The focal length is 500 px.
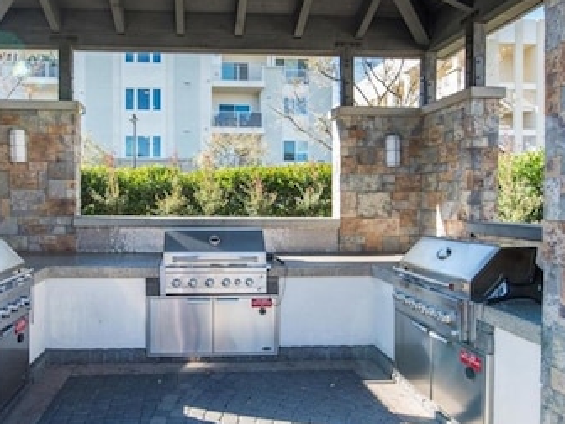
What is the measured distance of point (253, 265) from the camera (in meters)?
4.69

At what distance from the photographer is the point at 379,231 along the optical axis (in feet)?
20.6

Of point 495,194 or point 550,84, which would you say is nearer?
point 550,84

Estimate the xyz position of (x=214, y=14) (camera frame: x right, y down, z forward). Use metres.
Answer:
(-0.82, -2.33, 5.85)

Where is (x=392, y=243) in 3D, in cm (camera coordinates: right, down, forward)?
(127, 37, 631)

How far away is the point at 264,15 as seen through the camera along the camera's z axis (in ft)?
19.6

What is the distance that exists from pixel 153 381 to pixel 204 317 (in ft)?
2.37

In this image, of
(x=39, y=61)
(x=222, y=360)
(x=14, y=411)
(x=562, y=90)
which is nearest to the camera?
(x=562, y=90)

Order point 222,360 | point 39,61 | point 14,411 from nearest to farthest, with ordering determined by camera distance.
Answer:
point 14,411 → point 222,360 → point 39,61

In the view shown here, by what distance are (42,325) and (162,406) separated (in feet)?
4.96

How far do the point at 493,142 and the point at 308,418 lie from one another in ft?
11.0

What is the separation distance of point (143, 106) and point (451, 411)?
15.2 metres

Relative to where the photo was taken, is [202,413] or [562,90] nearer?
[562,90]

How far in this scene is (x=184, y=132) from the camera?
55.9 ft

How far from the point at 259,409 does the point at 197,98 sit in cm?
1458

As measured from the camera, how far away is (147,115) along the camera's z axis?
16780 millimetres

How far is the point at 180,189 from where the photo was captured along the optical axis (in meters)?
7.00

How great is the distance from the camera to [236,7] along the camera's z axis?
18.9ft

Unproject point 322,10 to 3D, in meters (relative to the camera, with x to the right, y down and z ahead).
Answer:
(0.43, -2.35, 5.99)

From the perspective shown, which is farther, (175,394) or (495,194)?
(495,194)

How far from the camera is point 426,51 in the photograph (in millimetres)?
6325

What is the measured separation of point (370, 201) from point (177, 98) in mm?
12287

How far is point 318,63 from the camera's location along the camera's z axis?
47.1 feet
